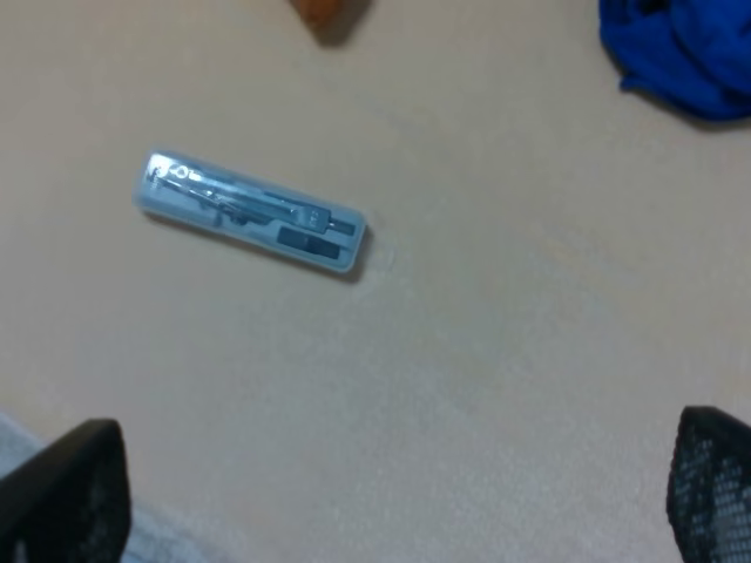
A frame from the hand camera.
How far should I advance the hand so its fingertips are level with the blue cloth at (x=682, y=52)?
About 31.5cm.
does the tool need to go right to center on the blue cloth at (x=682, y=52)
Yes.
